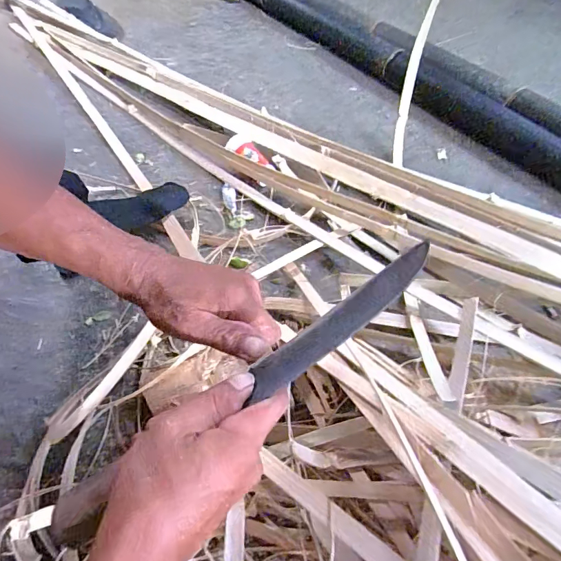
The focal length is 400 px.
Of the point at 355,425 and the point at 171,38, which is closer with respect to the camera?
the point at 355,425

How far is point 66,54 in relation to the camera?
41.65 inches

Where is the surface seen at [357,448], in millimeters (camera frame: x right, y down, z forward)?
(88, 193, 460)

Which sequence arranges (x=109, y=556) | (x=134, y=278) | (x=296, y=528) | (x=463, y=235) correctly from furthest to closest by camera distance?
(x=463, y=235) → (x=296, y=528) → (x=134, y=278) → (x=109, y=556)

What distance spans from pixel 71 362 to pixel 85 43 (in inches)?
35.99

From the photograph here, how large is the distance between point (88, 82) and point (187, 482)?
3.490 ft

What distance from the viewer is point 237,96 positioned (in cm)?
97.2

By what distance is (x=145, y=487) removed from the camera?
21.6 centimetres

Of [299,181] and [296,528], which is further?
[299,181]

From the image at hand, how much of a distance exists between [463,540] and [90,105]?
1.068 metres

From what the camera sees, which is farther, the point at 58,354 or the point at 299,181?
the point at 299,181

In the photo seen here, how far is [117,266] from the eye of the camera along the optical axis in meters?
0.315

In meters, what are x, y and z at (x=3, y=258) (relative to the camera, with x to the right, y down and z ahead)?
(-0.465, -0.038, 0.671)

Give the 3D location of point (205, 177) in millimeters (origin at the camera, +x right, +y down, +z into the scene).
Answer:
(-148, -202, 785)

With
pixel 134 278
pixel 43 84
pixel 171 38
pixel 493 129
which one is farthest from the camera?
pixel 171 38

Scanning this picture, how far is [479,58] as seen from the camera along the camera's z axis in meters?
1.008

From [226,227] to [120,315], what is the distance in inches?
8.91

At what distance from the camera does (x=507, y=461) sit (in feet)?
1.244

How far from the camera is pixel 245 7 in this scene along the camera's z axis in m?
1.242

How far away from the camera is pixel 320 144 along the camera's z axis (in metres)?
0.793

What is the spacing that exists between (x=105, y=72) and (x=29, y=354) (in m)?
0.770

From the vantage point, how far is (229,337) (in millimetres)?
292

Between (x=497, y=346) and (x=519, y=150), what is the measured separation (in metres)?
0.443
